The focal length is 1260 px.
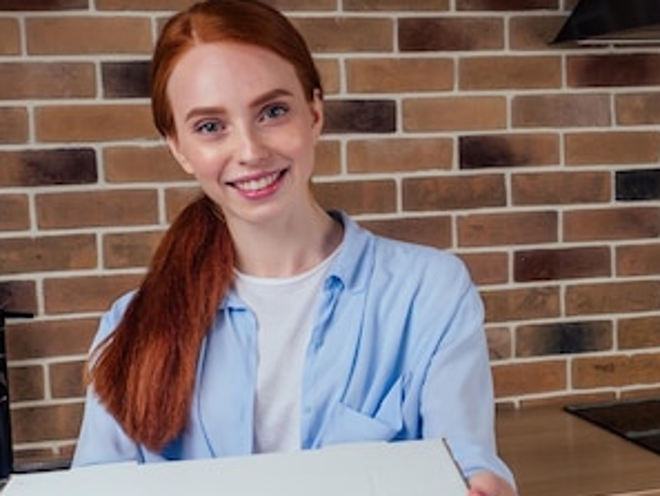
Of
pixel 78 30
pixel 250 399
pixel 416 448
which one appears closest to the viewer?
pixel 416 448

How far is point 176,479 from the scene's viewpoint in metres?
1.13

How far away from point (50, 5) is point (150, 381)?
988mm

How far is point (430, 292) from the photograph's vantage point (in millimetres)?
1370

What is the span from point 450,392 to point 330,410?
131mm

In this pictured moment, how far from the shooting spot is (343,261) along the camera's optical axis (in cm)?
139

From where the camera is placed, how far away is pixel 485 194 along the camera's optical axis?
2.36m

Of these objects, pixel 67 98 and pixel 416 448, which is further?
pixel 67 98

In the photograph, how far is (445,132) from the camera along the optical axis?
2333 mm

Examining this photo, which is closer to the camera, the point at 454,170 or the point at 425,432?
the point at 425,432

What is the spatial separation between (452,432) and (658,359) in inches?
50.8

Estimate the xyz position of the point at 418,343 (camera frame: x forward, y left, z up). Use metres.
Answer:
(1.35, -0.10, -0.10)

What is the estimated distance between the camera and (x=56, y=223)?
7.19 feet

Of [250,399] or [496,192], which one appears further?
[496,192]

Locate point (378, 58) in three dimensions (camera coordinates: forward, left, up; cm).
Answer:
(229, -9, 34)

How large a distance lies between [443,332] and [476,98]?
1078mm

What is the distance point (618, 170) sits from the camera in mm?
2425

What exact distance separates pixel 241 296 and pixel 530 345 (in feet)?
3.60

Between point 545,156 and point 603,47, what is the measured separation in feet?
0.78

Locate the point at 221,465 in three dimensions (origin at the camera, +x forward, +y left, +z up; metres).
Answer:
(1.16, 0.10, -0.20)

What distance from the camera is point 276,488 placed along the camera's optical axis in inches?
42.4

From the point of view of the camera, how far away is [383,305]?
136cm

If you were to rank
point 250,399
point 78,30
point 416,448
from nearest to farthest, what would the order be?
point 416,448 < point 250,399 < point 78,30
